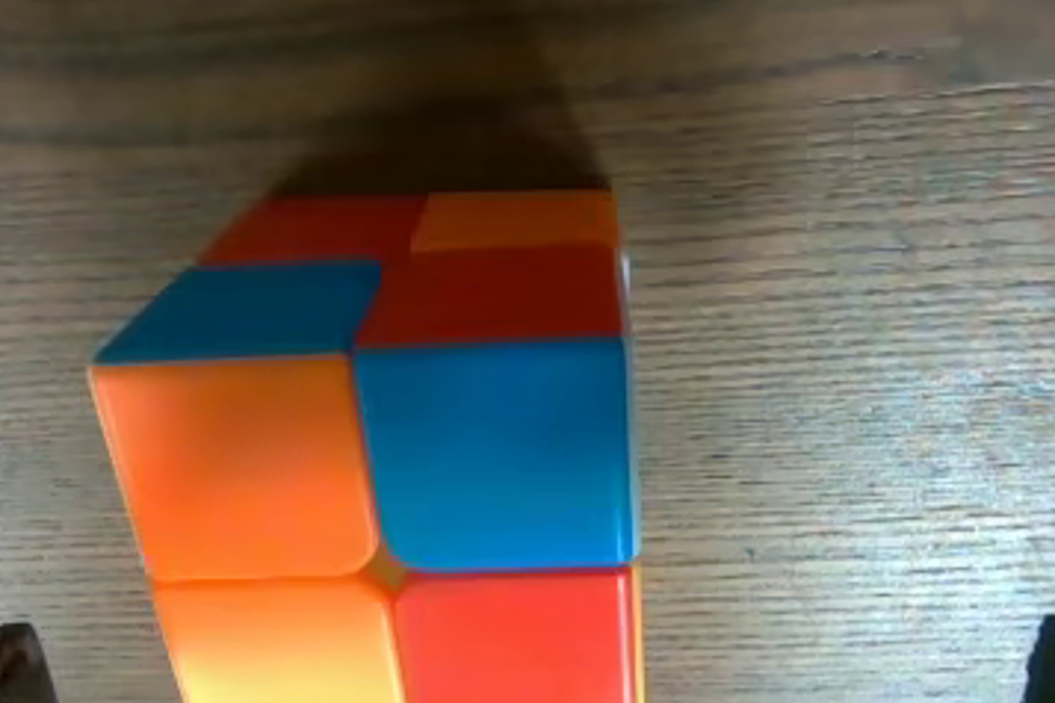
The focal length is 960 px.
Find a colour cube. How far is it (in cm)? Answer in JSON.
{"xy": [362, 385], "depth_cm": 8.7}
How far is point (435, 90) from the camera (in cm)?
12.5
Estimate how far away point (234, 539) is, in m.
0.09
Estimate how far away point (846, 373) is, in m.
0.14
